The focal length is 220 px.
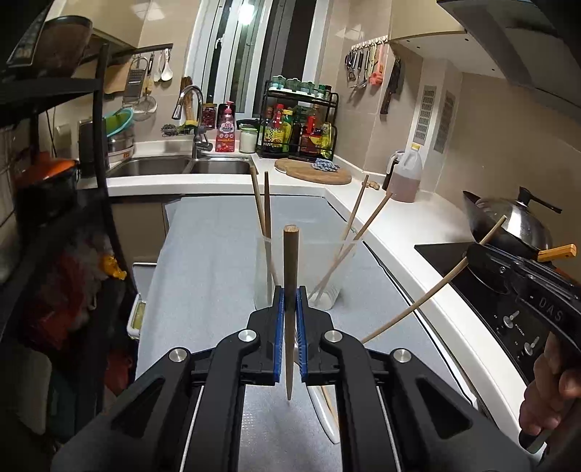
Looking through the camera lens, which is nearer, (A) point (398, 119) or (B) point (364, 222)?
(B) point (364, 222)

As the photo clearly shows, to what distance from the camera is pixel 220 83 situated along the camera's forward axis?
1041mm

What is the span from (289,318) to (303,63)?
1.451 m

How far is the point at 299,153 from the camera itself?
3.751ft

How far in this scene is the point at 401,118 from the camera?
0.827 metres

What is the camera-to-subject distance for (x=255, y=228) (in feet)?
1.900

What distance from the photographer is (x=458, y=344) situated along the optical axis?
27.7 centimetres

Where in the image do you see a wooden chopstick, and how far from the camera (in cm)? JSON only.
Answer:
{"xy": [291, 261], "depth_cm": 10.6}

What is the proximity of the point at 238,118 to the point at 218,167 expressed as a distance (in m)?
0.387

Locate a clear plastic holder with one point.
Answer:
(327, 265)

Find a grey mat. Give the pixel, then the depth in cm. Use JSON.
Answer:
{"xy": [211, 261], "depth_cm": 44.4}

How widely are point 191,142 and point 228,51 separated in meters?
0.604

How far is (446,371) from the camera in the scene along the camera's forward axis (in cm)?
26.9

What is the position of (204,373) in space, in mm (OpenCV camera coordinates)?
(-29, 46, 61)

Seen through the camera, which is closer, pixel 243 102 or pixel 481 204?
pixel 481 204

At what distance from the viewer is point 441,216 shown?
800 millimetres

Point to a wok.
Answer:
(516, 222)

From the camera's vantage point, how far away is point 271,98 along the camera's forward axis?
1.025 m

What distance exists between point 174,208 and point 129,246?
11.11 inches

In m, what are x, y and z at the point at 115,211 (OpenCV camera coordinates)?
(-0.646, -0.091, 0.632)

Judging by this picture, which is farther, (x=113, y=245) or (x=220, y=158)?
(x=220, y=158)
